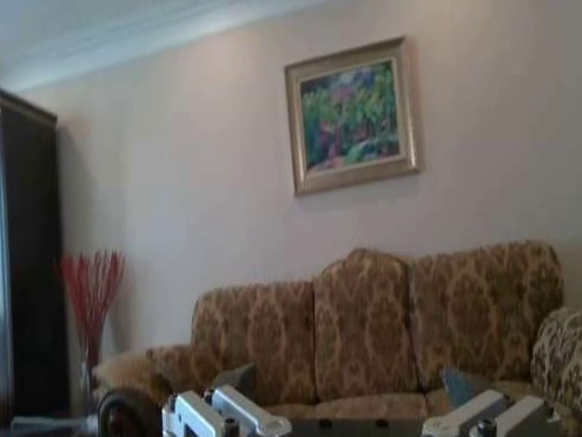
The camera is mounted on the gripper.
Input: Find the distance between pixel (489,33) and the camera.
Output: 2.25 m.
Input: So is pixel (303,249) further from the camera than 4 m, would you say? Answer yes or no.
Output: No.
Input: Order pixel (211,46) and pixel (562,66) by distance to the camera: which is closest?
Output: Pixel (562,66).
